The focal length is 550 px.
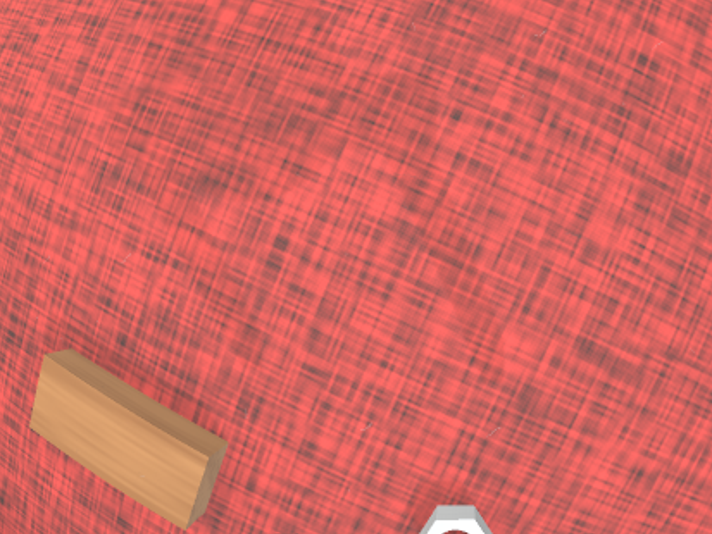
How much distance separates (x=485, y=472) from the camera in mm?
199

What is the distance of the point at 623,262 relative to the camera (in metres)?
0.190

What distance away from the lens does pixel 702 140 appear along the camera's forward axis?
18.4cm

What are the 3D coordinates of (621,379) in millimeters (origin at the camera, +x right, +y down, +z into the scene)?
(102, 43, 190)

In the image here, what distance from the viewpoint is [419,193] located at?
0.673ft

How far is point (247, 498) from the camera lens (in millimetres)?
218

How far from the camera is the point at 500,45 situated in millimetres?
199

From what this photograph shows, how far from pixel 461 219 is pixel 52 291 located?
0.628 ft

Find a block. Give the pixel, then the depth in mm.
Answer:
(126, 438), 207 mm

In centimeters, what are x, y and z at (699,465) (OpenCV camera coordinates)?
(13.9, 8.1, 18.2)

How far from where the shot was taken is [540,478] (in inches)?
7.69

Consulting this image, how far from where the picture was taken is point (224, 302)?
22.0 cm

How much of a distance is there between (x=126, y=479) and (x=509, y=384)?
0.164m
